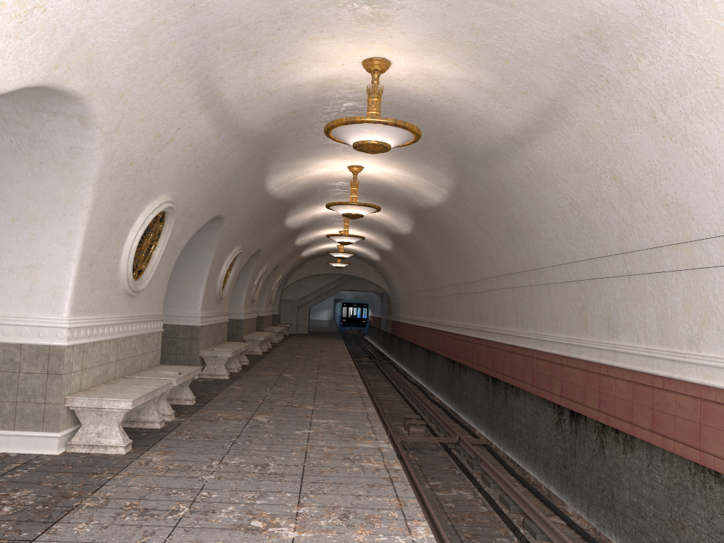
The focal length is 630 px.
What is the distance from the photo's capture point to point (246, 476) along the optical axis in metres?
5.24

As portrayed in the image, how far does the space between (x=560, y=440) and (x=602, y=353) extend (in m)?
2.01

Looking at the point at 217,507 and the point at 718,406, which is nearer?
the point at 217,507

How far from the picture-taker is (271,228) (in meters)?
15.1

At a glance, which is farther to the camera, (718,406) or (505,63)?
(505,63)

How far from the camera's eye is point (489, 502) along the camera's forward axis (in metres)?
8.65

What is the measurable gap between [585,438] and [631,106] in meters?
4.46

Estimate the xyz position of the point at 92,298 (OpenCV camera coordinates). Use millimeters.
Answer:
(-2687, 264, 6246)

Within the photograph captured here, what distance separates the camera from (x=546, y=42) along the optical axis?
203 inches

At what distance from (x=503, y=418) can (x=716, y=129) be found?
7.98 meters

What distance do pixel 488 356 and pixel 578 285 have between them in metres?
4.74

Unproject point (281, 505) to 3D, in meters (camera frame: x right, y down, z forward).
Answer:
(-0.59, 1.70, 4.56)

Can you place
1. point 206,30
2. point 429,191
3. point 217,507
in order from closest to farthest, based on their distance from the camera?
point 217,507, point 206,30, point 429,191

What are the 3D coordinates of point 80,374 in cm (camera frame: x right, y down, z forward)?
(-273, 100, 607)

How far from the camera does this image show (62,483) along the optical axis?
188 inches

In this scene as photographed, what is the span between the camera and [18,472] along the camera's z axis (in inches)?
197

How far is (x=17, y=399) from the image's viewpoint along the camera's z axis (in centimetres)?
565

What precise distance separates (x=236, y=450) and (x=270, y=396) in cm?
372

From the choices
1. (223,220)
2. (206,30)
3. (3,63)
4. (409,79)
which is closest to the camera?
(3,63)

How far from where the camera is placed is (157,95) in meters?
5.35

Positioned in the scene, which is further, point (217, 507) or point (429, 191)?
point (429, 191)

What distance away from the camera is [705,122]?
4519 mm

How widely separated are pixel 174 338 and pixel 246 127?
216 inches
